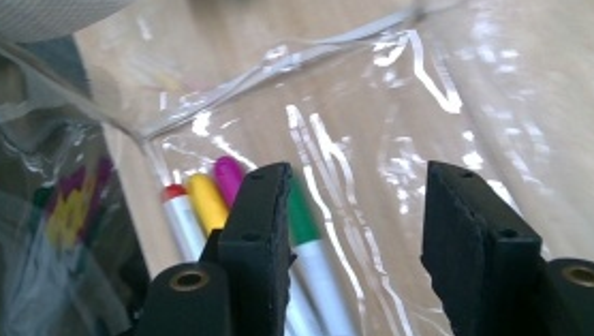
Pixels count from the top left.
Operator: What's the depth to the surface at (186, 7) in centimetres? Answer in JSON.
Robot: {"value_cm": 31.5}
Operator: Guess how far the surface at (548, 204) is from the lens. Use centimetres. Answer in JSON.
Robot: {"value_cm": 26.9}
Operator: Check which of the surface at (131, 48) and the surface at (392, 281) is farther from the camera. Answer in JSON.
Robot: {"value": "surface at (131, 48)"}
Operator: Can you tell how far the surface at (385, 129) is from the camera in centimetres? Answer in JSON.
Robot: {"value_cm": 28.6}
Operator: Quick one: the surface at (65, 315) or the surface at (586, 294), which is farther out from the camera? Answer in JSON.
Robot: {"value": "surface at (65, 315)"}
